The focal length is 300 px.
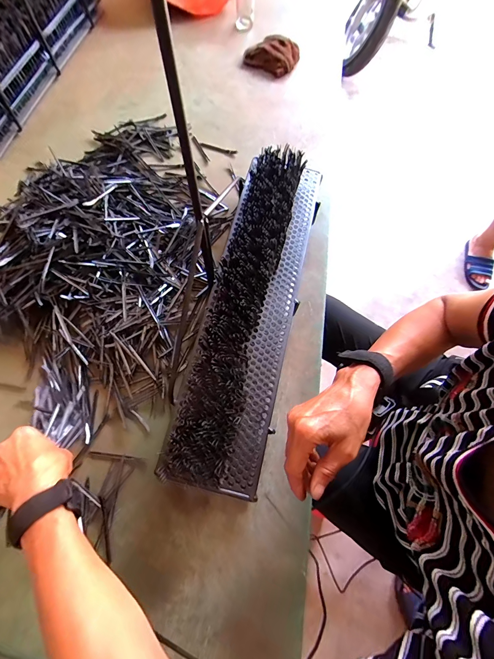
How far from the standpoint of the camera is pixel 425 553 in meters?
0.250

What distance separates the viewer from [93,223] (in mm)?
516

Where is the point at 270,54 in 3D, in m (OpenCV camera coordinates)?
(0.058, -0.688, 0.746)

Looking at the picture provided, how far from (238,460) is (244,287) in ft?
0.825

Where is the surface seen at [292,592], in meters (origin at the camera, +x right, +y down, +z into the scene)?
(0.063, 0.362, 0.410)

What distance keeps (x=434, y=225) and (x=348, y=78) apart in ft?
2.884

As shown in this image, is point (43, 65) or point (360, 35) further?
point (360, 35)

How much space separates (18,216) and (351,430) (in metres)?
0.586

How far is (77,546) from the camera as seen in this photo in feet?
0.885

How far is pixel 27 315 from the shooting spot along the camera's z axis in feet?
1.759

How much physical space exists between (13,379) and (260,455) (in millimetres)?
442

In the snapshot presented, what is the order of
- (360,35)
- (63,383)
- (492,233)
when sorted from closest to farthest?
(63,383)
(492,233)
(360,35)

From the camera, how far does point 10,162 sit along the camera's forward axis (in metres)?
0.664

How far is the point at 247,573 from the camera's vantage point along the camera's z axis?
42.3 cm

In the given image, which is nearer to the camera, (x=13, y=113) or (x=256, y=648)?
(x=256, y=648)

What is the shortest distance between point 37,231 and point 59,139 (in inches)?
13.49

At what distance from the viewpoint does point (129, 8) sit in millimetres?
905

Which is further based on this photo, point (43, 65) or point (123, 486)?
point (43, 65)

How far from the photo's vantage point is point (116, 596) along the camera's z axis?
25.4 cm

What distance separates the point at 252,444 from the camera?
1.391 ft

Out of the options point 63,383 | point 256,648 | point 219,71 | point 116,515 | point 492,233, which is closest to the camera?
point 256,648

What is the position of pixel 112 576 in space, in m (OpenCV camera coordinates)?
(-0.122, 0.223, 0.269)

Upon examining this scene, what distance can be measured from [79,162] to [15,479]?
63.0cm
